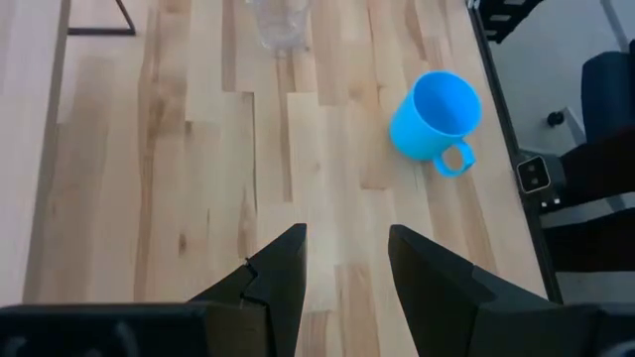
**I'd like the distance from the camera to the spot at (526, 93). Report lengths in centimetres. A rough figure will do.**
152 cm

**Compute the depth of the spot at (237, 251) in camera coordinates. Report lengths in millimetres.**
367 mm

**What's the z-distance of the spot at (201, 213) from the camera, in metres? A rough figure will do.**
0.37 m

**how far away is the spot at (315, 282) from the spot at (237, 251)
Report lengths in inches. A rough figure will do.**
4 in

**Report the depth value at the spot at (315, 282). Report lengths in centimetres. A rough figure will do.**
37 cm

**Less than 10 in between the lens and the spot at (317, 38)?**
No

